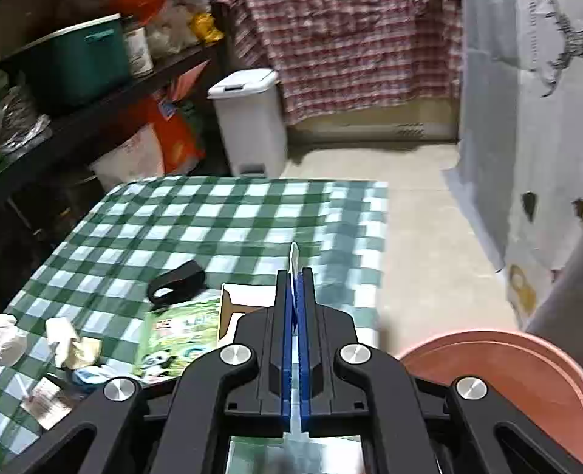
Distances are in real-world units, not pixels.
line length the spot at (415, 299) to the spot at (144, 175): 687 millimetres
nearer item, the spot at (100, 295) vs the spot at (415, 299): the spot at (100, 295)
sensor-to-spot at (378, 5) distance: 1004 millimetres
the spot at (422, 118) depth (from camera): 1267 millimetres
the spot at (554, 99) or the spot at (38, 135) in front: the spot at (554, 99)
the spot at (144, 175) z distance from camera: 842 millimetres
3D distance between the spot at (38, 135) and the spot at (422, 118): 1220 millimetres
